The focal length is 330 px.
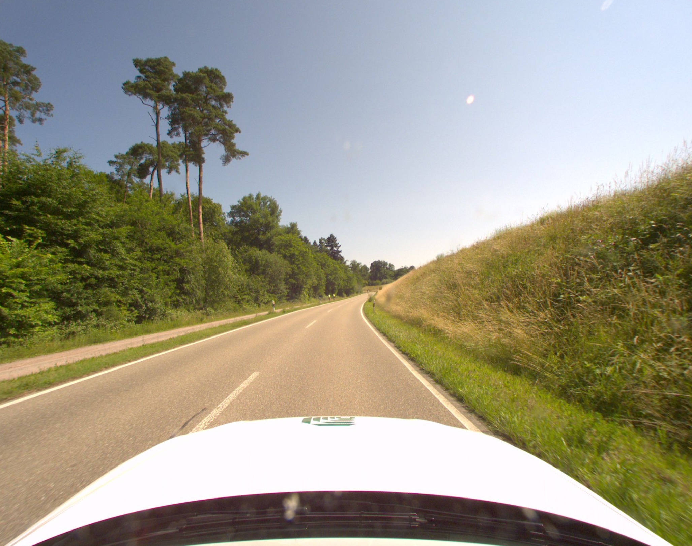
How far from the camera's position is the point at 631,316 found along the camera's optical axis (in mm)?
5900

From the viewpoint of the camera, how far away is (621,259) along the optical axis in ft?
26.3

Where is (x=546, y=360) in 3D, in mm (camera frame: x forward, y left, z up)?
(6363, -3746, -1650)

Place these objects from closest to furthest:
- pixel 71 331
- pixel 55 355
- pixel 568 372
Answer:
pixel 568 372, pixel 55 355, pixel 71 331

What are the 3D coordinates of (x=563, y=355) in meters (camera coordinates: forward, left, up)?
(6.29, -4.00, -1.53)

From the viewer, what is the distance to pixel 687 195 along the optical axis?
26.7 feet

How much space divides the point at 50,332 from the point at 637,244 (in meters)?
20.1

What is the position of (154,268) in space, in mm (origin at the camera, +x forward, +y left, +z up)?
(22637, 13849, 276)

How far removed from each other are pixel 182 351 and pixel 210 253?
24284mm

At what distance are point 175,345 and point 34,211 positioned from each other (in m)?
12.8

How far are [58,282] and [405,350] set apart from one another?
651 inches

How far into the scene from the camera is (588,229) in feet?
33.5

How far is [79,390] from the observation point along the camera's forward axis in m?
4.78

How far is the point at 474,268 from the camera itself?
16.9 m

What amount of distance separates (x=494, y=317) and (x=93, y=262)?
19926mm

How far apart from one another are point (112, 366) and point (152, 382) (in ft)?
6.59

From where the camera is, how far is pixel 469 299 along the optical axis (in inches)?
517

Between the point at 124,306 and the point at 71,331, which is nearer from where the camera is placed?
the point at 71,331

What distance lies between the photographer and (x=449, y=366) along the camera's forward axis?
6059 mm

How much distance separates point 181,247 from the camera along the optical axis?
22848mm

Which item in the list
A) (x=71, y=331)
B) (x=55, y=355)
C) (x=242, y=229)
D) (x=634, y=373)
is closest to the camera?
(x=634, y=373)

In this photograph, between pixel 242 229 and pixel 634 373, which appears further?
pixel 242 229

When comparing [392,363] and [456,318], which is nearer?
[392,363]
